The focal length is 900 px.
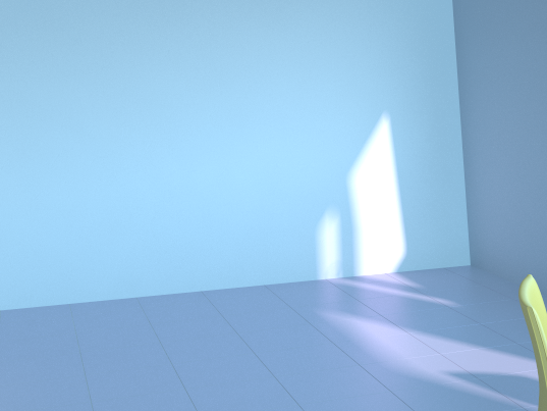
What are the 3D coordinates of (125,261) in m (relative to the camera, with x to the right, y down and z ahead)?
(-0.87, 0.33, 5.31)

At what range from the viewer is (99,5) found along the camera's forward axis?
519 centimetres

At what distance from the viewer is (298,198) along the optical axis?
18.0 feet

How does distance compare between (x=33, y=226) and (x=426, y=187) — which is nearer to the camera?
(x=33, y=226)

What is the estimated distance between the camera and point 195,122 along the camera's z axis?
5.33m

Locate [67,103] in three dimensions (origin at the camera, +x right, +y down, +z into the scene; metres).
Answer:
(-1.17, -0.58, 5.14)

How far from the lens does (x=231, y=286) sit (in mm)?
5468

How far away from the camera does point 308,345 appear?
4270 millimetres

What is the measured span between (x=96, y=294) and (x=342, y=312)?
1.50m

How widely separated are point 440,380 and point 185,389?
3.47 feet

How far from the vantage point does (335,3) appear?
556cm

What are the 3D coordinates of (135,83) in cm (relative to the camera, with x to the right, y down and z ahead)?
(-79, -70, 524)

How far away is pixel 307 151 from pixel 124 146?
1099mm

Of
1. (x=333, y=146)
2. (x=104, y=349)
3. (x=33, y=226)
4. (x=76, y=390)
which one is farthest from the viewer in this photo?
(x=333, y=146)

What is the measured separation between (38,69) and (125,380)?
2062 mm

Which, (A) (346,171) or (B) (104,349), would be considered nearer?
(B) (104,349)

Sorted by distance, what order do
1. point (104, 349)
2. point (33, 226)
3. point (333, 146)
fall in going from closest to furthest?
point (104, 349) → point (33, 226) → point (333, 146)

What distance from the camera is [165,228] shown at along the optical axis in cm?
534

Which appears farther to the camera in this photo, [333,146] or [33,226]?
[333,146]

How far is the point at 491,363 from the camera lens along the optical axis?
12.8ft

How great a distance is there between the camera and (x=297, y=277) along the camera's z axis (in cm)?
555

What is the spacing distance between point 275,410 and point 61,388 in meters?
0.98

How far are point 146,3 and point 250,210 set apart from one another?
1343 millimetres
